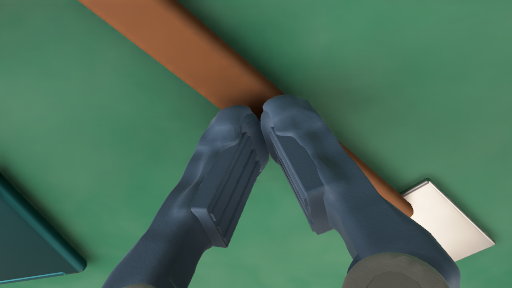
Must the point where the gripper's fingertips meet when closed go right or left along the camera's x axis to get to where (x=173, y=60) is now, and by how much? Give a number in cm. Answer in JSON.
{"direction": "left", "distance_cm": 2.8}

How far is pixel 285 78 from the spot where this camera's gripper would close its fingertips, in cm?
1.7

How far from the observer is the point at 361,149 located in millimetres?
143

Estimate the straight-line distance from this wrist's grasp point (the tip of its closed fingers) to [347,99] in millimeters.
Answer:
31

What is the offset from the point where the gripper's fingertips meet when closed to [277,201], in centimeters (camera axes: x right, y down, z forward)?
(0.6, 3.1, 4.0)

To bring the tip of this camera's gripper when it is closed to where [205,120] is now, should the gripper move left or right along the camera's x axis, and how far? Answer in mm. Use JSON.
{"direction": "left", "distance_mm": 22}

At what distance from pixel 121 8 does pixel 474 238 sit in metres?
0.173

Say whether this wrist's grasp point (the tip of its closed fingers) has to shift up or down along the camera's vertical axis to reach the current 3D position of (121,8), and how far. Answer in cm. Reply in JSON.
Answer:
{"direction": "up", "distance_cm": 3.1}

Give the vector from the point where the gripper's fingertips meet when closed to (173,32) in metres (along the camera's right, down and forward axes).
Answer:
(-0.027, -0.026, -0.016)

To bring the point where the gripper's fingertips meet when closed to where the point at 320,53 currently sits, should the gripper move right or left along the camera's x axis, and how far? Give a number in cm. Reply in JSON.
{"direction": "right", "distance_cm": 1.7}

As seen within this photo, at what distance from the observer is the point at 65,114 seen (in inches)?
5.34

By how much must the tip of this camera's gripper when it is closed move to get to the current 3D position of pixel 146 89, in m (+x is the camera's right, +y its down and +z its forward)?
(-0.041, -0.013, 0.005)

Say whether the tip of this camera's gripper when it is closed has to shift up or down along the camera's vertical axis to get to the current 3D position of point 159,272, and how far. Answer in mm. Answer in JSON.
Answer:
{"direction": "down", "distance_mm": 34}

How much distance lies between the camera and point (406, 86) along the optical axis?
0.409 feet

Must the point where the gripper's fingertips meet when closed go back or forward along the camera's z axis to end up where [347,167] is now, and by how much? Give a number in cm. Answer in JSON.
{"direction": "back", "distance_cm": 3.4}

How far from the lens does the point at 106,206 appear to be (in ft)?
0.550

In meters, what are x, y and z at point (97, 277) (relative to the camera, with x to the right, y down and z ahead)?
(-0.088, 0.074, 0.206)

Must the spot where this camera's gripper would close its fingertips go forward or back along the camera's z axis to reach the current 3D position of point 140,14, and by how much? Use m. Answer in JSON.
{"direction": "back", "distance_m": 0.020}

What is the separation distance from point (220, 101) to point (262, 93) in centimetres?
1.4
